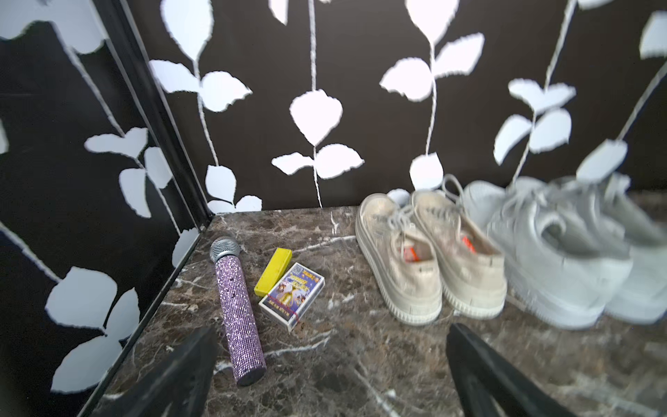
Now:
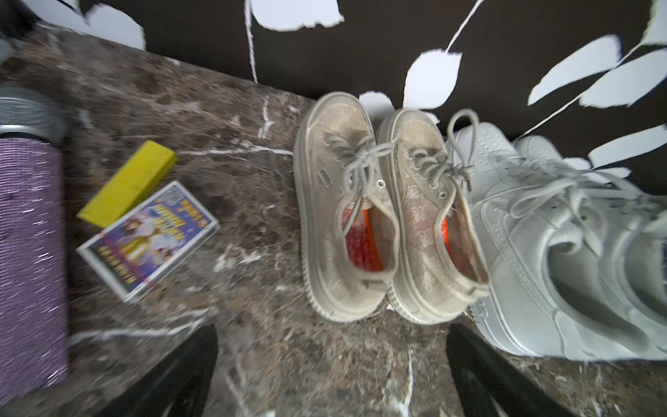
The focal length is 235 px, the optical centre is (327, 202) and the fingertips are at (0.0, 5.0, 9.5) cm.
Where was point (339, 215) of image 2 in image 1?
[393, 244]
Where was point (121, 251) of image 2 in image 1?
[279, 301]
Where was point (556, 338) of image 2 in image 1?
[579, 284]
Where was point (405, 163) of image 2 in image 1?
[426, 216]
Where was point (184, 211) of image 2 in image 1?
[305, 275]
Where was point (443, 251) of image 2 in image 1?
[466, 248]
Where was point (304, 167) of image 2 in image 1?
[365, 235]
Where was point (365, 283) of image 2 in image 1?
[420, 269]
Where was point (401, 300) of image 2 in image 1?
[458, 297]
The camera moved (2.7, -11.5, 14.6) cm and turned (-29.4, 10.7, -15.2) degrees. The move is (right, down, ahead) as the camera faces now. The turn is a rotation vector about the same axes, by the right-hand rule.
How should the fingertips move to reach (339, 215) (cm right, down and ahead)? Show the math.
Match in image 1: (393, 244)
Lens distortion: small
Without the rotation = (393, 244) rotated by (29.4, -10.7, 15.2) degrees = (351, 132)
Shift in y = 132 - 215 = -83 px
Pixels from centre = 132 - 202 = -70 px
Depth = (focal length · move down - pixels from centre · move ahead) / shift = (235 · (-11.5) - (-70) · 14.6) / (-83) = (-2702.5 - (-1022)) / (-83) = -1680.5 / (-83) = 20.2 cm
Right of the camera = (x - centre x) · depth / focal length = (339 - 327) · 20.2 / 235 = 1.0 cm
Down from the camera = (y - centre y) · depth / focal length = (215 - 202) · 20.2 / 235 = 1.1 cm
From the fingertips = (right, down, depth) - fingertips = (1.0, 1.1, 20.2) - (0.0, 5.0, 9.5) = (1.0, -3.9, 10.7) cm
Between the fingers? no
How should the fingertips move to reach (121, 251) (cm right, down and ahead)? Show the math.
Match in image 1: (279, 301)
Lens distortion: small
Without the rotation = (279, 301) rotated by (29.4, -10.7, 15.2) degrees = (226, 156)
Shift in x = 226 - 121 = 105 px
Pixels from centre = 226 - 327 = -101 px
Depth = (focal length · move right - pixels from centre · move ahead) / shift = (235 · 2.7 - (-101) · 14.6) / 105 = (634.5 - (-1474.6)) / 105 = 2109.1 / 105 = 20.1 cm
Right of the camera ≈ -17.7 cm
Down from the camera ≈ 4.0 cm
From the fingertips = (right, down, depth) - fingertips = (-17.7, 4.0, 20.1) - (0.0, 5.0, 9.5) = (-17.7, -1.0, 10.6) cm
Between the fingers? no
